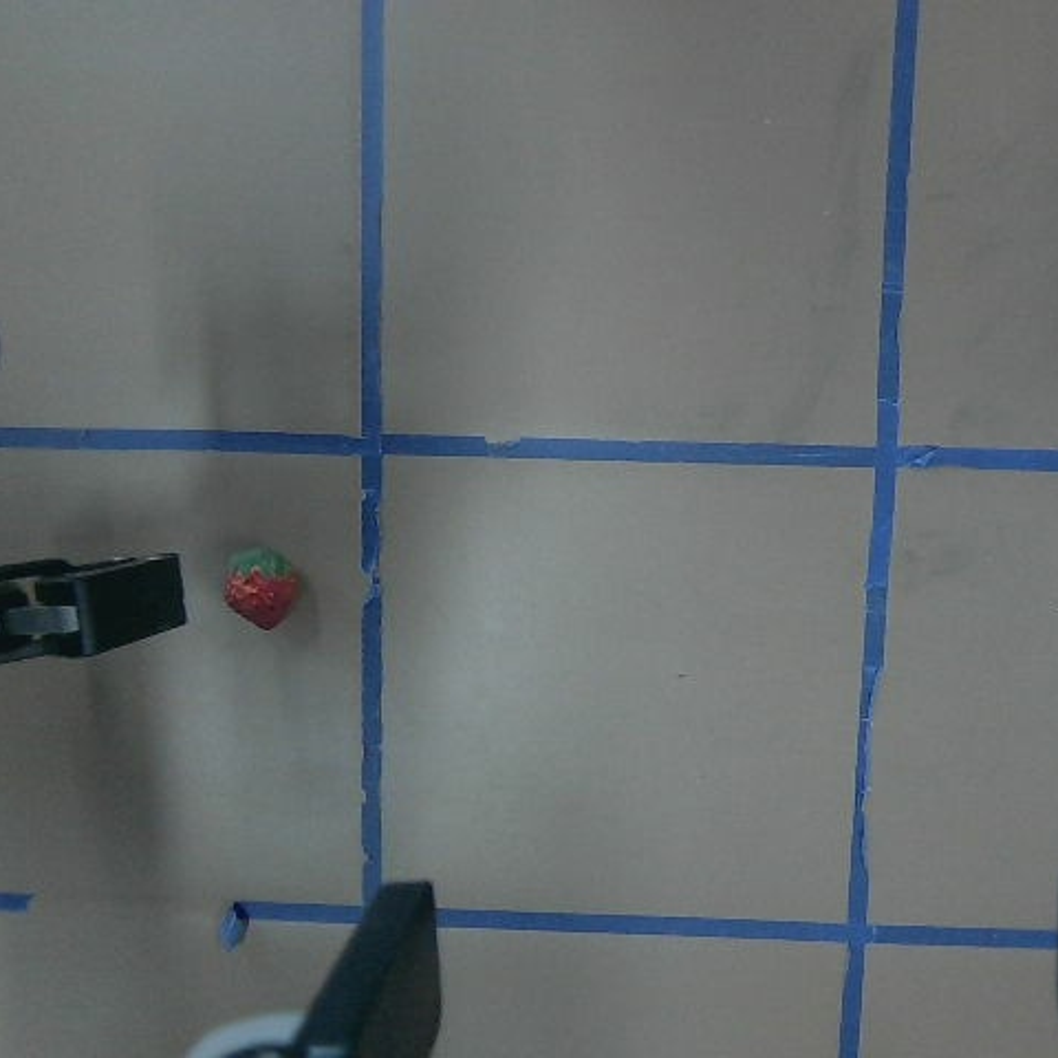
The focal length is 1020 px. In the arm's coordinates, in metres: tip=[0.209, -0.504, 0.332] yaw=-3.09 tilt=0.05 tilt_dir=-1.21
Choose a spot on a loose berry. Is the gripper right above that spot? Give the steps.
Loose berry: pixel (265, 587)
Where the gripper would land: (708, 614)
Gap right in the image ≈ -0.201 m
Gap up in the image ≈ 0.020 m
Image right, in the arm's axes = (cos(yaw), sin(yaw)) = (cos(-3.09), sin(-3.09)) = (-0.999, -0.052)
Image up, in the arm's axes = (-sin(yaw), cos(yaw)) = (0.052, -0.999)
Move = gap right × image right + gap up × image up = -0.201 × (-0.999, -0.052) + 0.020 × (0.052, -0.999) = (0.202, -0.010) m
Target = tip + move = (0.209, -0.504) + (0.202, -0.010) = (0.411, -0.514) m
Length of the move = √(0.202² + (-0.010)²) = 0.202 m
Lined up (within 0.02 m)? 0.202 ≥ 0.02, so no
